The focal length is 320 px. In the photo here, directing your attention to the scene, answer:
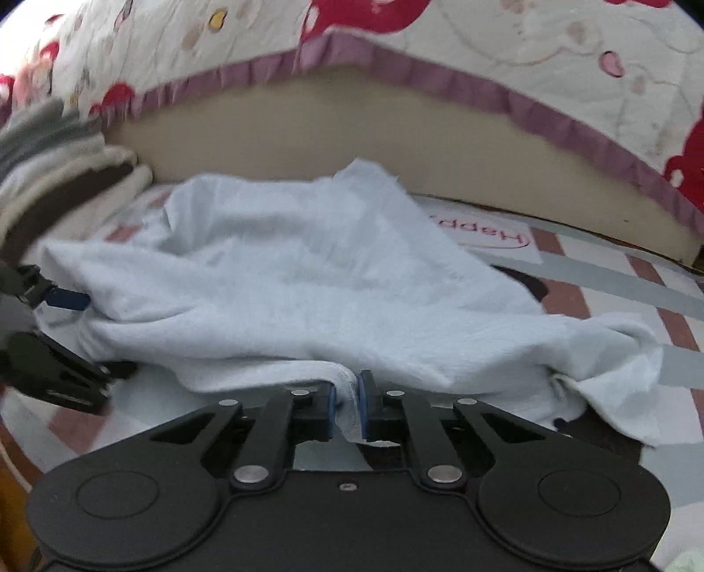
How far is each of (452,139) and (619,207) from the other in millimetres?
283

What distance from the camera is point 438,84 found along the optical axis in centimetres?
33.0

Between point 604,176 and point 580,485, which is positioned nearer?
point 580,485

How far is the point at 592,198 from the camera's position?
1.189ft

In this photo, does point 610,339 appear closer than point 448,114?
Yes

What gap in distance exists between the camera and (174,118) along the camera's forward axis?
17.99 inches

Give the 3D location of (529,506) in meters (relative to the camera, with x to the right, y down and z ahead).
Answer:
(0.032, 0.035, 0.042)

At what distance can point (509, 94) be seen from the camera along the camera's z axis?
0.306 meters

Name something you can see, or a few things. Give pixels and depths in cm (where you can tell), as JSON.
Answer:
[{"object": "checked bedsheet", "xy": [616, 281], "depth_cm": 31.3}, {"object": "rumpled pale-blue cotton garment", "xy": [308, 281]}]

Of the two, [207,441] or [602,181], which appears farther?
[602,181]

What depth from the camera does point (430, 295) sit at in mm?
270

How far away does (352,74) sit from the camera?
0.357 metres

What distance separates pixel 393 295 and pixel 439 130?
10.50 inches

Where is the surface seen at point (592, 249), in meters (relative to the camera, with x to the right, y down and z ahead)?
(0.350, -0.078, 0.365)

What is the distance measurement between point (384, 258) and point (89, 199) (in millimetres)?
513

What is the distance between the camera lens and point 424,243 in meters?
0.323

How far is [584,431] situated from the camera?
161 mm
